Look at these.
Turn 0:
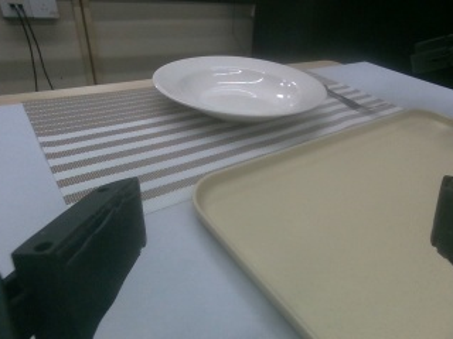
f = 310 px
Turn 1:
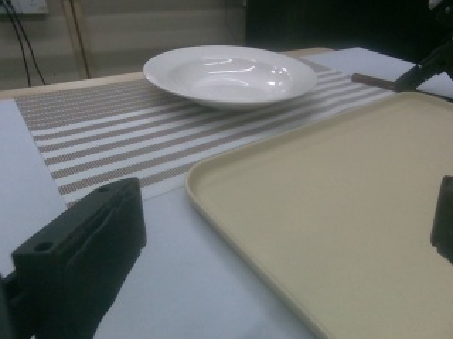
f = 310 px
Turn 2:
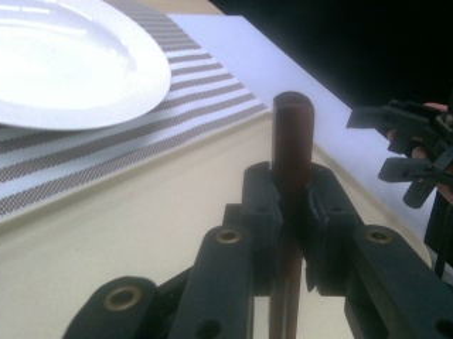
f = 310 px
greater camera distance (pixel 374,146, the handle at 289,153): Pixel 374,146.
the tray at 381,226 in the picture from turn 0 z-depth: 0.219 meters.
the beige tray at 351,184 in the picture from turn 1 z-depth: 0.247 meters.
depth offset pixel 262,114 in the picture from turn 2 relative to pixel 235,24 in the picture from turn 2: -0.195 meters.
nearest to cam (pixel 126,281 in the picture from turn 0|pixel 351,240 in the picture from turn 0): Pixel 126,281 in the picture from turn 0.
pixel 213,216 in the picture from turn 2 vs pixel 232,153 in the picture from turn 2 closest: Pixel 213,216 in the picture from turn 2.
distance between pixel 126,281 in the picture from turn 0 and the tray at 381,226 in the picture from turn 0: 0.178 meters.
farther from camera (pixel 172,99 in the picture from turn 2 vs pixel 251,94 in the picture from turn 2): Pixel 251,94 in the picture from turn 2.
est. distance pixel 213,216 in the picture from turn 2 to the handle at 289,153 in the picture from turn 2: 0.183 meters.
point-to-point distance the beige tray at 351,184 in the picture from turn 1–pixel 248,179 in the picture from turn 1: 0.086 meters.
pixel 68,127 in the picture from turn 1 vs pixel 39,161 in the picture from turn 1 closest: Pixel 39,161 in the picture from turn 1.
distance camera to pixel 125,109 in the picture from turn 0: 0.372 meters.
